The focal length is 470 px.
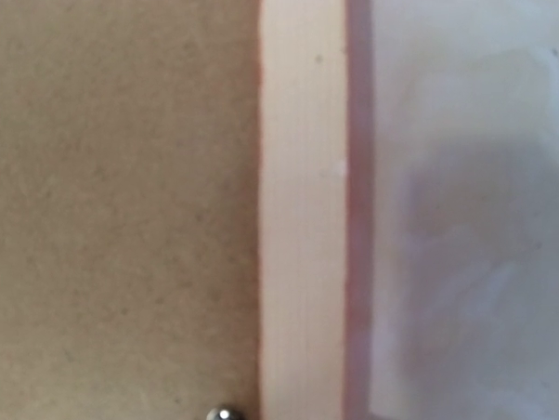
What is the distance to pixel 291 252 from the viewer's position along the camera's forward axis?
81 mm

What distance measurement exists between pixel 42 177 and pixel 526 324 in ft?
0.363

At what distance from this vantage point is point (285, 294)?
0.081 meters

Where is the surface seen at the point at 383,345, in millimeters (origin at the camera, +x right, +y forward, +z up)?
(22, 99, -29)

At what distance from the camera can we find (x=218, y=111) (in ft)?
0.302

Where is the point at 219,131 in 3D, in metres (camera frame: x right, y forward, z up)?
(-0.012, 0.092, 0.015)

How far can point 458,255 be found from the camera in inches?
3.79

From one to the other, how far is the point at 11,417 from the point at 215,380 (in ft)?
0.183

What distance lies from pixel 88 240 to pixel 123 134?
0.93 inches

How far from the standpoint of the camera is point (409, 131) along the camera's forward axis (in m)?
0.097

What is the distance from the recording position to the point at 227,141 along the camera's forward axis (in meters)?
0.092

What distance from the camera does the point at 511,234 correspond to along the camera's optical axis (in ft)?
0.310

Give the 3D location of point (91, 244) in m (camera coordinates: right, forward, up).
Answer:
(-0.040, 0.096, -0.007)

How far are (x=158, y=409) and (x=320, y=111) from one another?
0.229 feet

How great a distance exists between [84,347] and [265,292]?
0.150ft

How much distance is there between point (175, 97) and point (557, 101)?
8.1 centimetres

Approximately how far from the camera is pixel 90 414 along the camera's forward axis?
0.098 meters

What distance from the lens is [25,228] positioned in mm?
98
